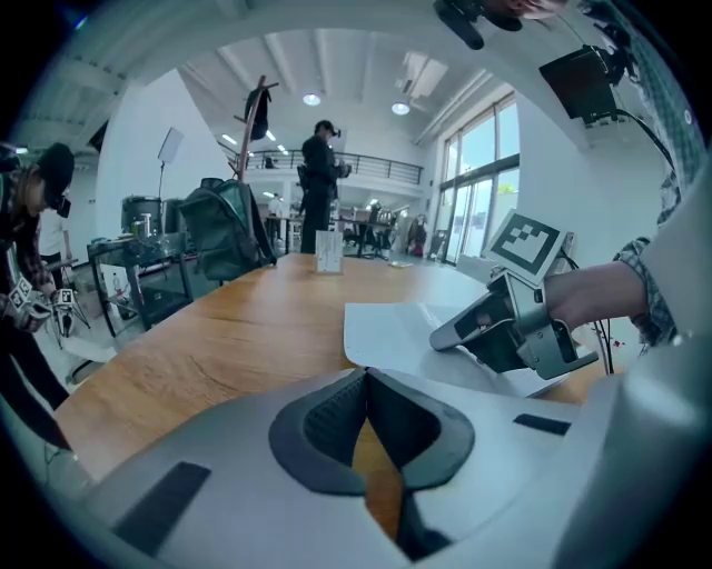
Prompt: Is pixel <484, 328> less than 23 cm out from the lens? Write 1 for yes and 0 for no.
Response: 1

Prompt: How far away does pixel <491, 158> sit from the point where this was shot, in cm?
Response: 260 cm

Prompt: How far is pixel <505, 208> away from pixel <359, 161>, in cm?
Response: 465 cm

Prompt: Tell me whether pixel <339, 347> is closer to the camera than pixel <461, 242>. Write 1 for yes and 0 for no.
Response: 1

